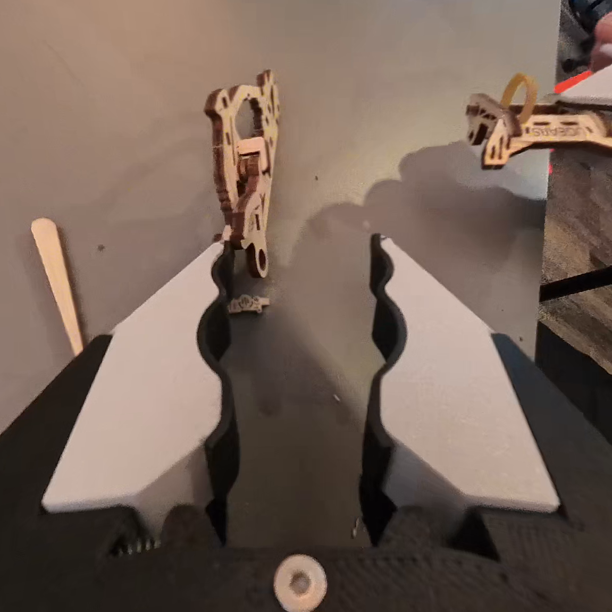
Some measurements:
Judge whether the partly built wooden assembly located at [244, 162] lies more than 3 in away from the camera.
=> Yes
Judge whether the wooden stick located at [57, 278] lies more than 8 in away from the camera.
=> No
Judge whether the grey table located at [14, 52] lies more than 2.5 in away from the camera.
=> Yes
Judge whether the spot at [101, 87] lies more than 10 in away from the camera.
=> No
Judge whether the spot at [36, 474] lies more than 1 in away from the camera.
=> Yes
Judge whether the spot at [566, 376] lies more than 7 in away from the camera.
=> Yes
